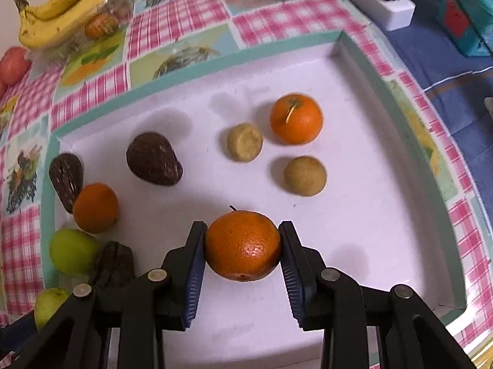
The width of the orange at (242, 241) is 1.4 inches.
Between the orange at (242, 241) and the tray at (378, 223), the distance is 4.0 inches.
